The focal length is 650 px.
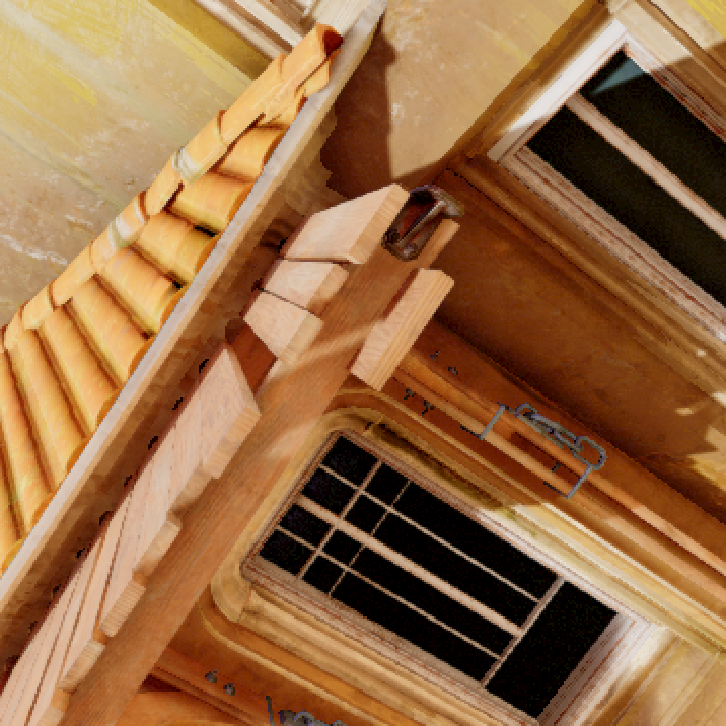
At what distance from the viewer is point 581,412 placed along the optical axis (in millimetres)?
4005

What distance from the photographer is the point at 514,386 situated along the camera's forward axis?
3.91 m

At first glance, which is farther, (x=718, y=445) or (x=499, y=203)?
(x=718, y=445)

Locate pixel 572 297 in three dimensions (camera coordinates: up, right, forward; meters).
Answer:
(0.33, 1.05, 3.59)

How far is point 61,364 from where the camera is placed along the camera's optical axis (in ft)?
11.0

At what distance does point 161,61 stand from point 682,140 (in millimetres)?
2494

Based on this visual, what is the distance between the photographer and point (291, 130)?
8.97 ft

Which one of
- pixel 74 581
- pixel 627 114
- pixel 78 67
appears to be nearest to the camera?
pixel 74 581

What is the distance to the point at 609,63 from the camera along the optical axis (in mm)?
3213

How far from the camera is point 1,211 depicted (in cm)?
368

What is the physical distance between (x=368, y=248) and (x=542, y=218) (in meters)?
1.87

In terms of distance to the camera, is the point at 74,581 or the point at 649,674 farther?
the point at 649,674

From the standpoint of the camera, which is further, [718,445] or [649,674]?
[649,674]

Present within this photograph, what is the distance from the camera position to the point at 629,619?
4838 mm

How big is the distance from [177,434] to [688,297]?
2.81 m

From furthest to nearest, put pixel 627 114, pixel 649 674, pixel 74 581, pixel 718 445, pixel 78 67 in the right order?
pixel 649 674, pixel 718 445, pixel 627 114, pixel 78 67, pixel 74 581

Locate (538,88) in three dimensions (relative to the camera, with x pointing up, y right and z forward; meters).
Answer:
(1.23, 0.75, 3.12)

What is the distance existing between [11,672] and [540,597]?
3454 mm

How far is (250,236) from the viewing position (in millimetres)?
3030

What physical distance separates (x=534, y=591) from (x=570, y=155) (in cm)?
290

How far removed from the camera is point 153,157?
3307 millimetres

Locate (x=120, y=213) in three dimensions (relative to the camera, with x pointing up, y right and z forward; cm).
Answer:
(81, -134, 341)

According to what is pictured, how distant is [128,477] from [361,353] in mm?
1871
